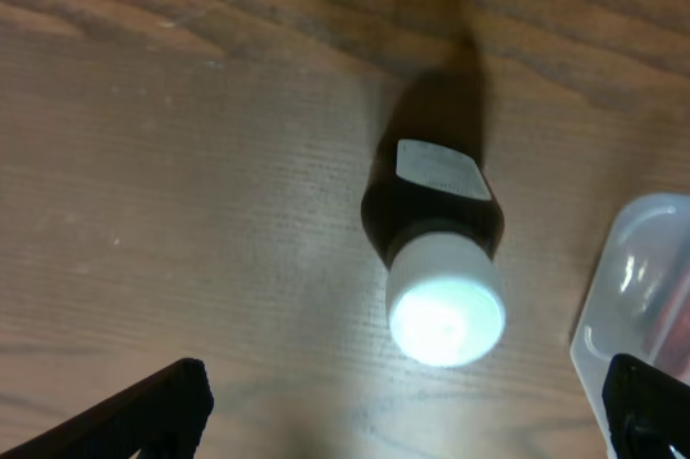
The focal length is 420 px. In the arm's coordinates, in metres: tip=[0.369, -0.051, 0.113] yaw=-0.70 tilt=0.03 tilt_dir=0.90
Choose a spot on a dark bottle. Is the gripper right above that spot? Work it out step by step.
Dark bottle: at (432, 211)
Spot straight below the gripper: (392, 345)
Gap right in the picture: about 0.012 m
Gap up in the picture: about 0.023 m
Picture right, in the arm's axes = (cos(yaw), sin(yaw)) = (cos(-0.70), sin(-0.70)) = (0.765, -0.644)
Picture up, in the arm's axes = (-sin(yaw), cos(yaw)) = (0.644, 0.765)
Move = gap right * picture right + gap up * picture up = 0.012 * (0.765, -0.644) + 0.023 * (0.644, 0.765) = (0.024, 0.010) m
Goal = tip + move = (0.369, -0.051) + (0.024, 0.010) = (0.393, -0.041) m
Length of the move = sqrt(0.024^2 + 0.010^2) = 0.026 m
Lined up (within 0.02 m)? 0.026 >= 0.02, so no
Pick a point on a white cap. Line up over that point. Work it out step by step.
White cap: at (446, 304)
Spot straight below the gripper: (392, 345)
Gap right in the picture: about 0.013 m
Gap up in the picture: about 0.012 m
Picture right, in the arm's axes = (cos(yaw), sin(yaw)) = (cos(-0.70), sin(-0.70)) = (0.765, -0.644)
Picture up, in the arm's axes = (-sin(yaw), cos(yaw)) = (0.644, 0.765)
Move = gap right * picture right + gap up * picture up = 0.013 * (0.765, -0.644) + 0.012 * (0.644, 0.765) = (0.018, 0.001) m
Goal = tip + move = (0.369, -0.051) + (0.018, 0.001) = (0.387, -0.050) m
Length of the move = sqrt(0.018^2 + 0.001^2) = 0.018 m
Lined up before the move (within 0.02 m)? 0.018 < 0.02, so yes
